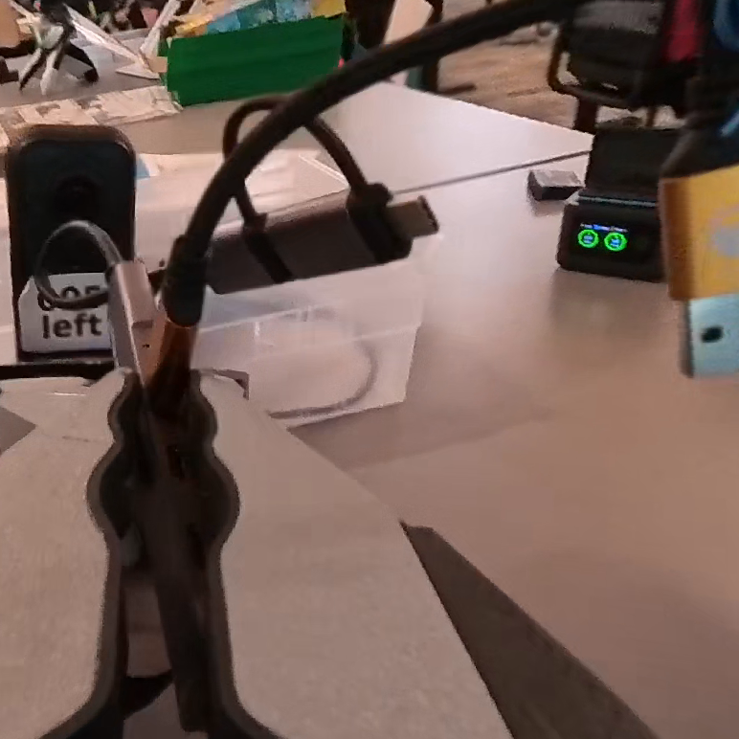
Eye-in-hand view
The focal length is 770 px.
Query: Need depth of the hub at x=322, y=242 from the camera. I need it in m.
Result: Somewhere near 0.155 meters.
Query: Which is nearest the camera out of the spot at pixel x=99, y=708 and the spot at pixel x=108, y=149?
Result: Closer: the spot at pixel x=99, y=708
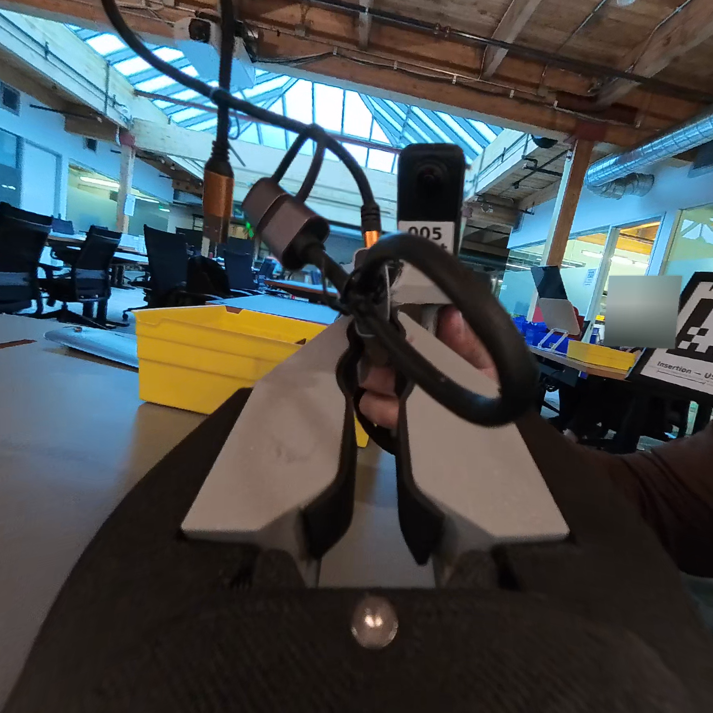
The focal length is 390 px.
Query: Need depth of the grey table at x=15, y=439 from the camera. I need it in m.
Result: Somewhere near 0.342 meters.
Query: Which is nearest the camera out of the yellow bin at x=215, y=349 and the spot at pixel x=181, y=5?
Result: Closer: the yellow bin at x=215, y=349
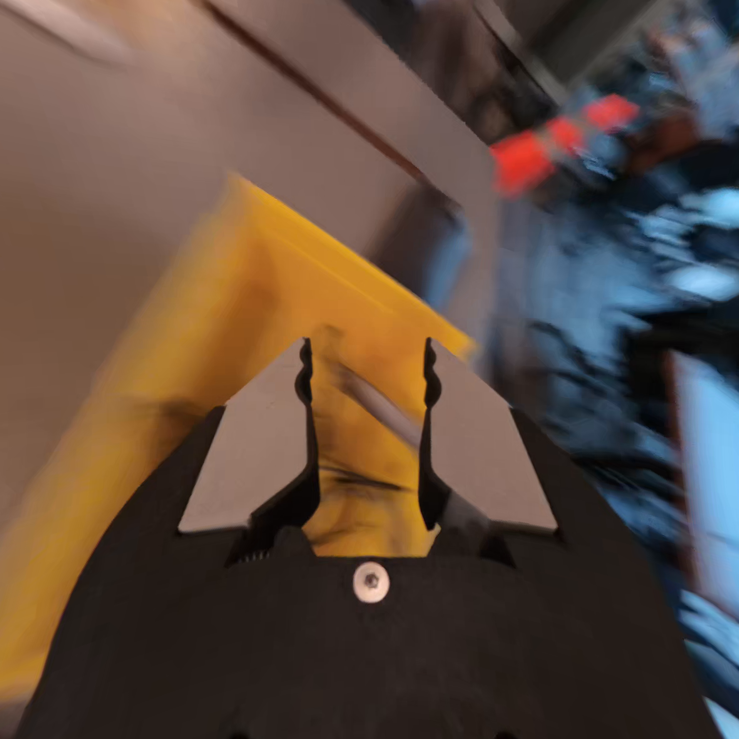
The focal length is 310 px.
Query: Need depth of the grey hub at x=380, y=408 from the camera. I need it in m.
Result: Somewhere near 0.284 meters.
Query: Which is nearest the camera out of the spot at pixel x=505, y=126 and the spot at pixel x=526, y=38?
Result: Closer: the spot at pixel x=526, y=38
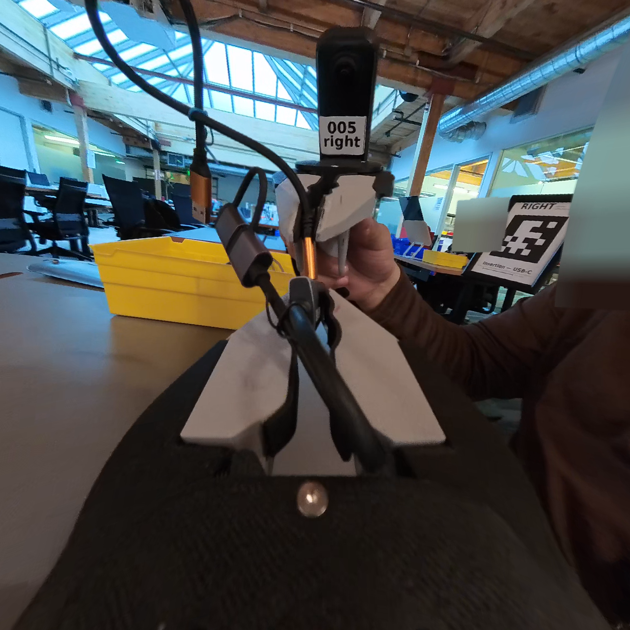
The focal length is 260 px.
Query: Need depth of the orange-collared plug at x=309, y=254 from the camera. I need it in m.
Result: Somewhere near 0.132 meters.
Query: Which is nearest the camera out of the spot at pixel x=336, y=201 and the spot at pixel x=250, y=290?
Result: Closer: the spot at pixel x=336, y=201
